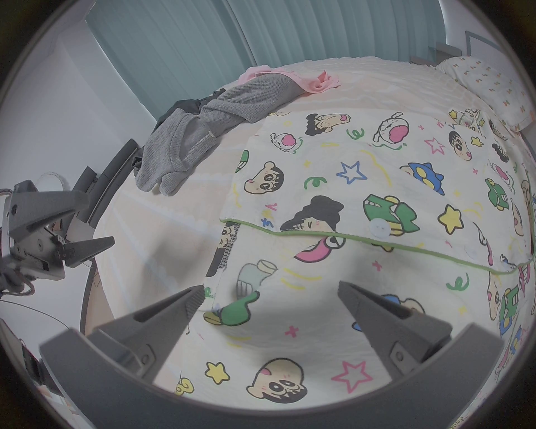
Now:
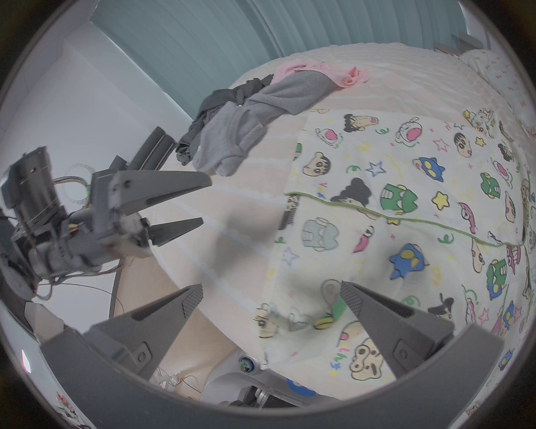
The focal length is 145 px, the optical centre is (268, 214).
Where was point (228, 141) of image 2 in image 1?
[170, 153]
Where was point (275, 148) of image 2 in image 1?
[223, 161]
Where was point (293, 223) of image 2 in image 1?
[226, 266]
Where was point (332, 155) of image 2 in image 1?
[286, 166]
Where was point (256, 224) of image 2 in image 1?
[184, 263]
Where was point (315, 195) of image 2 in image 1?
[257, 224]
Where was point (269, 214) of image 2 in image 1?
[199, 250]
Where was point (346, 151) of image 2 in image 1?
[306, 158]
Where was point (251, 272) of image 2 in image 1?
hidden
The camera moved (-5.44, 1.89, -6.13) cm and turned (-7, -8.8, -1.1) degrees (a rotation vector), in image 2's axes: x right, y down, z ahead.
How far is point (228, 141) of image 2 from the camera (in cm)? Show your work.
Match in image 1: (170, 153)
Lens distortion: too large to triangulate
Estimated depth ≈ 29.3 cm
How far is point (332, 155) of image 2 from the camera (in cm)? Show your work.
Match in image 1: (286, 166)
Lens distortion: too large to triangulate
Estimated depth ≈ 20.3 cm
